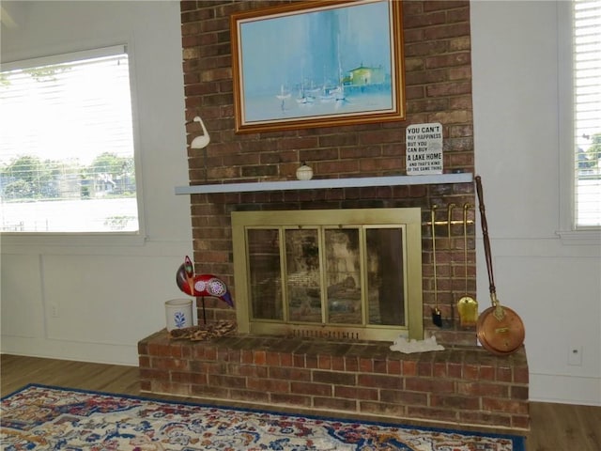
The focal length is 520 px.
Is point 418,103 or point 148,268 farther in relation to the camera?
point 148,268

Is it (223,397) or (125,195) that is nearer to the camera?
(223,397)

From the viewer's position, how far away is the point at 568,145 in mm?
2596

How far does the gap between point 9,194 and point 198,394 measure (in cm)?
217

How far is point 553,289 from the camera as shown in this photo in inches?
106

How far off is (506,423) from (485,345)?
1.17 feet

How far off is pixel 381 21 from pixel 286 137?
0.80 metres

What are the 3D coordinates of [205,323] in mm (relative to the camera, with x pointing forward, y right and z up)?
(3201, -584, -602)

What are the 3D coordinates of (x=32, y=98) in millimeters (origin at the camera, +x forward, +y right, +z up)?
(3689, -1894, 899)

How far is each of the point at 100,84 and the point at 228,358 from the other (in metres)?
2.01

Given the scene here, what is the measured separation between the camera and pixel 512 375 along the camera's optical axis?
237 cm

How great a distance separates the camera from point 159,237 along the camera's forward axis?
3.41 m

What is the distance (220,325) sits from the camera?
3135 mm

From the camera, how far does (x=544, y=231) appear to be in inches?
105

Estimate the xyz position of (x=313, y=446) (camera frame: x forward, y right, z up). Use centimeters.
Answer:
(229, 6, -97)

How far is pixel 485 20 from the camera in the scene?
2672 mm

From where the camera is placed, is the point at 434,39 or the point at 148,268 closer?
the point at 434,39

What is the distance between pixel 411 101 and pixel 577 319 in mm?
1409

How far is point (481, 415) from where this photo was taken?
96.0 inches

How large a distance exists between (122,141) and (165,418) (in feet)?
5.94

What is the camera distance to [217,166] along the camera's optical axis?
3.17m
